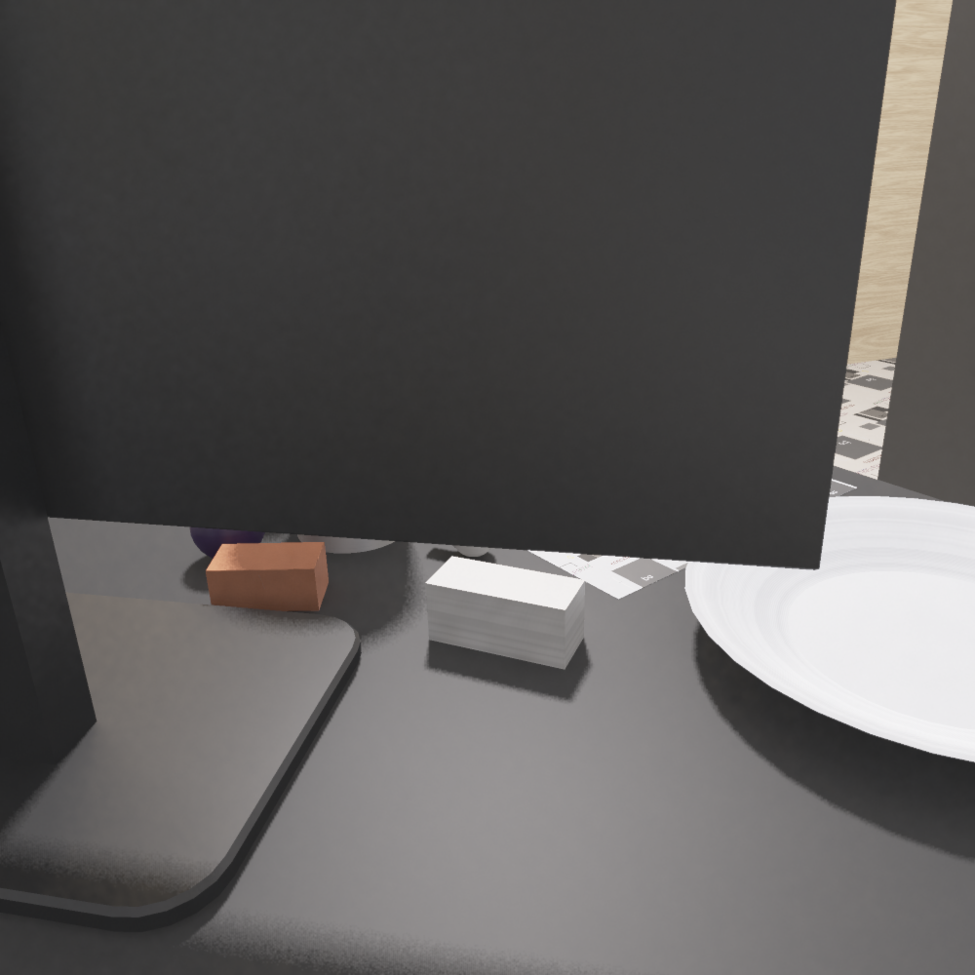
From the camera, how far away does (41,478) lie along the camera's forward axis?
30.5cm

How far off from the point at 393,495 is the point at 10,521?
0.127 metres

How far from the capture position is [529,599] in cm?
38.1

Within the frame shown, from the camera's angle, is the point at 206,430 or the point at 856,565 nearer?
the point at 206,430

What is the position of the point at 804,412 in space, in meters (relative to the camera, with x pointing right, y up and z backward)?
(0.087, 0.020, -0.245)

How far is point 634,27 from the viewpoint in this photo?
21.7 centimetres

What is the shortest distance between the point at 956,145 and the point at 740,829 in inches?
54.83

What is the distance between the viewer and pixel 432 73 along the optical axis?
0.754 feet

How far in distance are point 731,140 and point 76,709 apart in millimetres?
293

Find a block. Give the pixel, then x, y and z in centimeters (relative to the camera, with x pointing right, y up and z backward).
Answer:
(506, 610), at (0.8, -5.3, -38.5)

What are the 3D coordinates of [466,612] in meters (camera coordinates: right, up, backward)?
(-0.009, -0.055, -0.394)

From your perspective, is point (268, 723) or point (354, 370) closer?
point (354, 370)

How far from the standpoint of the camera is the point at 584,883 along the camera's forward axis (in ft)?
0.913

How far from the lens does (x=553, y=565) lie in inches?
18.53

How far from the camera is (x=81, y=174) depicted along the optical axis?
0.260m

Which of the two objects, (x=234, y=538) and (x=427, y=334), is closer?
(x=427, y=334)

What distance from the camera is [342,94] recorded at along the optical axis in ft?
0.775

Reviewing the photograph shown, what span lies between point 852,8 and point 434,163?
106 mm
